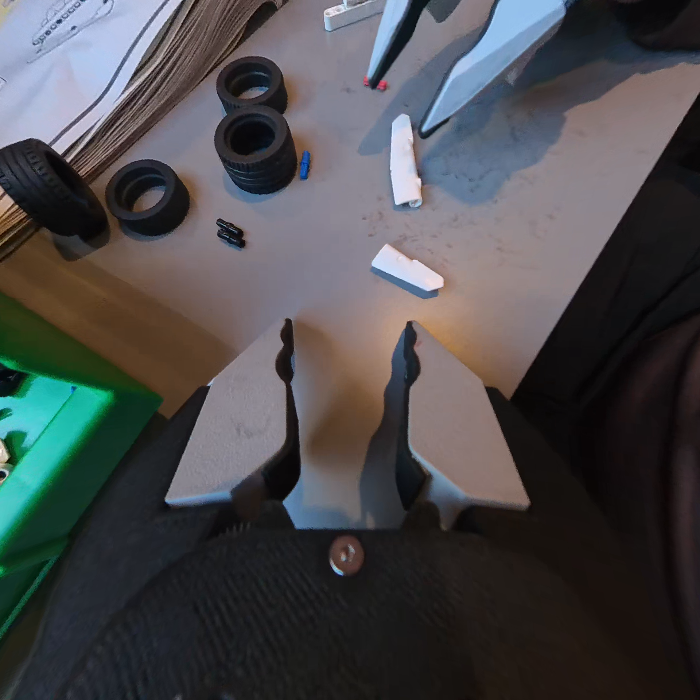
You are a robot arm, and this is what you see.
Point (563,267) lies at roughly 15.8 centimeters from the camera.
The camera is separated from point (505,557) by 5.0 centimeters.
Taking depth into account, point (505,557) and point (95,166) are 27.6 centimeters apart.
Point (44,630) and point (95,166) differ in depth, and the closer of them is point (44,630).
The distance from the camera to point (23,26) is 18.8 centimeters.
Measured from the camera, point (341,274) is 16.5 centimeters away.
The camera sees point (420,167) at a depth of 17.9 centimeters.
